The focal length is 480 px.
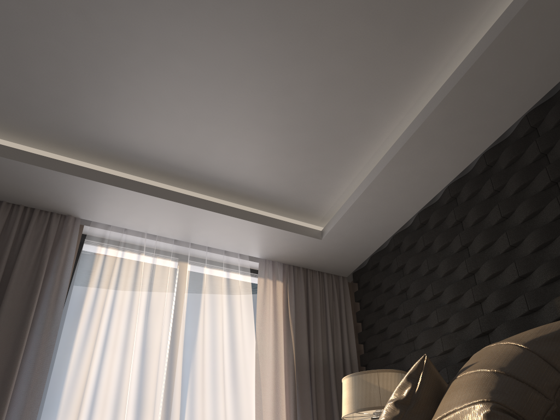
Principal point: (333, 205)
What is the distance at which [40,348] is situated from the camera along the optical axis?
120 inches

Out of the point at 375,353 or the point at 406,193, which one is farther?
the point at 375,353

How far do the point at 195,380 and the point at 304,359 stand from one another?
0.93 m

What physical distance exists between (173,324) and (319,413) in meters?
1.38

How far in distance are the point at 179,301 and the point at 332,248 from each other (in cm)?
135

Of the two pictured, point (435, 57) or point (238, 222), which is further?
point (238, 222)

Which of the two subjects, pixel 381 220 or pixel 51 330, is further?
pixel 381 220

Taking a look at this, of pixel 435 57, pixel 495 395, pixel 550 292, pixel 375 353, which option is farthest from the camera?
pixel 375 353

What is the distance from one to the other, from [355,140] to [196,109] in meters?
1.07

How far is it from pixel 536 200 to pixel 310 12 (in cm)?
161

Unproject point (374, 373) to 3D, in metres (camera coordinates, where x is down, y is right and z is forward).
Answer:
(1.01, 0.25, 2.88)

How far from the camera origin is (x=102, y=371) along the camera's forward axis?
3.23m

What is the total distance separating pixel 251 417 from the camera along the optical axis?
3.66 metres

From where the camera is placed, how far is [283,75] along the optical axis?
9.15ft

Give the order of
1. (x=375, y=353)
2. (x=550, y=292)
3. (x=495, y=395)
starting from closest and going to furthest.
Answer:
(x=495, y=395) < (x=550, y=292) < (x=375, y=353)

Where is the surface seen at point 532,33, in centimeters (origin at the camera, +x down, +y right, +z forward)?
(-87, 101, 242)

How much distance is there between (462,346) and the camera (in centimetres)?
307

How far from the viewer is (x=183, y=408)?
3.45m

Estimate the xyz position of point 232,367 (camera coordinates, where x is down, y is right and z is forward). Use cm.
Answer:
(128, -79, 378)

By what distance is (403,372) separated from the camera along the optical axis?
2.96 meters

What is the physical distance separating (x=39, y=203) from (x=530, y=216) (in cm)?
328

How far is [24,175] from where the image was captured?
3142 millimetres

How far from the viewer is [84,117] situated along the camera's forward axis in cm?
299
